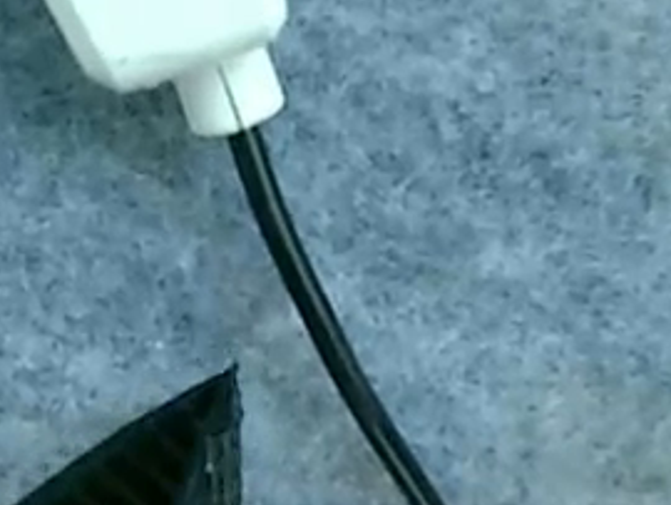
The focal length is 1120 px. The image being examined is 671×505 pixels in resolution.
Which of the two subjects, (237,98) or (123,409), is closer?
(237,98)

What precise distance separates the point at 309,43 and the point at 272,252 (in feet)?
0.077

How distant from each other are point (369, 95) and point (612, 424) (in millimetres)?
47

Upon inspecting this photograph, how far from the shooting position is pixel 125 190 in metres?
0.124

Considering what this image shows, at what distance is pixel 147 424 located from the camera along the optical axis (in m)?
0.114

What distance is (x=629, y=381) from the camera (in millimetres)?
130

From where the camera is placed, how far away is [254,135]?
0.362ft

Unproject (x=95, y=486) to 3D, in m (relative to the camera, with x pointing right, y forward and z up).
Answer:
(-0.023, 0.105, -0.022)

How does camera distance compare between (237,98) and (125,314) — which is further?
(125,314)

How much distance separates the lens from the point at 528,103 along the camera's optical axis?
0.405 ft

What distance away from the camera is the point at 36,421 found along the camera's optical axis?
0.426 ft

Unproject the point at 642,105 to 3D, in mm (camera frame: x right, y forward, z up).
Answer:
(33, 124, 16)

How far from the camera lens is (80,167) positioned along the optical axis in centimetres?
12.4

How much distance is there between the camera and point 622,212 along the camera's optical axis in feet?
0.414

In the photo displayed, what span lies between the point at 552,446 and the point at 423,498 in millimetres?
16

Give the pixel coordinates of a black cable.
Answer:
[371, 424]

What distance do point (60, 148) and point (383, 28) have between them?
38 mm

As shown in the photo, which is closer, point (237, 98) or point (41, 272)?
point (237, 98)
